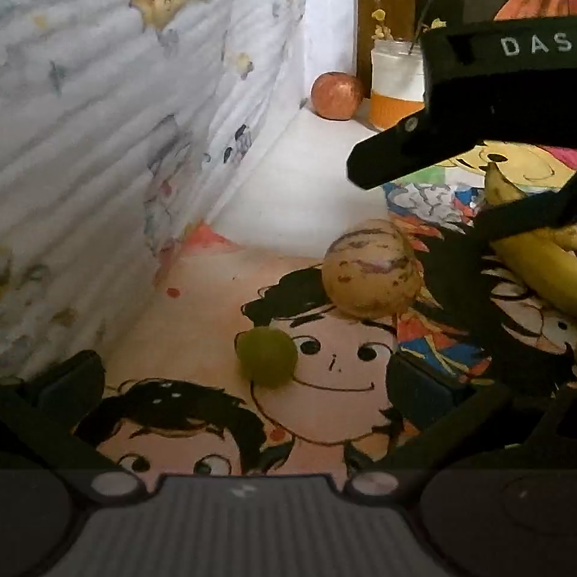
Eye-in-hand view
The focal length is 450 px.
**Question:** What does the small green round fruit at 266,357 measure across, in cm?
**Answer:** 2.6 centimeters

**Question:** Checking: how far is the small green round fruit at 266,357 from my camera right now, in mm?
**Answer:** 184 millimeters

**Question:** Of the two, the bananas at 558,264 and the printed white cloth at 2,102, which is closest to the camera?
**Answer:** the printed white cloth

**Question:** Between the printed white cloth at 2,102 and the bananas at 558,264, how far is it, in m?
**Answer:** 0.275 meters

